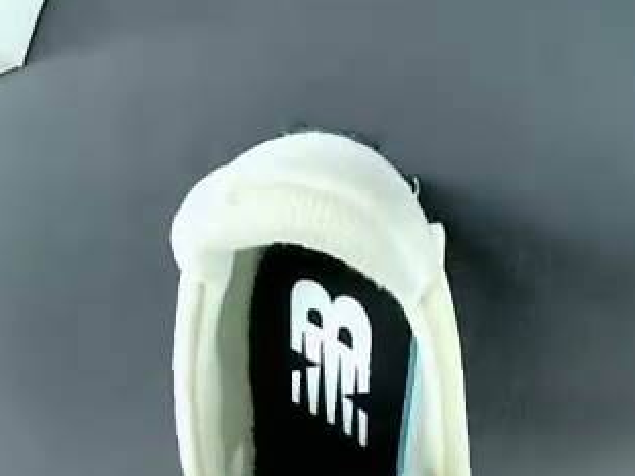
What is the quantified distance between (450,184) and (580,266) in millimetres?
73

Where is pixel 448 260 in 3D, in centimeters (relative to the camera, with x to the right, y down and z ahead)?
(5.5, 0.8, 17.6)

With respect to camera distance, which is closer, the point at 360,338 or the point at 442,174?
the point at 360,338

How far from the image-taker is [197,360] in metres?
0.107

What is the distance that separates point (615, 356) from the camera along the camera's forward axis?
0.554 feet

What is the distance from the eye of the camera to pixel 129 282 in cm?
18.6

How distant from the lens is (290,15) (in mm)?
186

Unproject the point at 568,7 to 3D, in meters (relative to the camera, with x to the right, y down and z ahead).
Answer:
(0.123, -0.134, 0.178)

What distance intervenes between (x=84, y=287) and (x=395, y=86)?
0.554ft

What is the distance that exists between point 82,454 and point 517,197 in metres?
0.253

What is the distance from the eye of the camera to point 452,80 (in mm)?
180

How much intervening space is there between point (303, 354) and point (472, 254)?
3.34 inches

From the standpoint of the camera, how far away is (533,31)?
178mm

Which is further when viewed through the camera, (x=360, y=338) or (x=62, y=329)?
(x=62, y=329)

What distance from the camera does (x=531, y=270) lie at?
0.174 m

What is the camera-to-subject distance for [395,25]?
0.182 meters

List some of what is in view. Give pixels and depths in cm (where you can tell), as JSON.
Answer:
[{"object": "shoe", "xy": [207, 399]}, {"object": "black insole", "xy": [323, 368], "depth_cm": 14.4}]
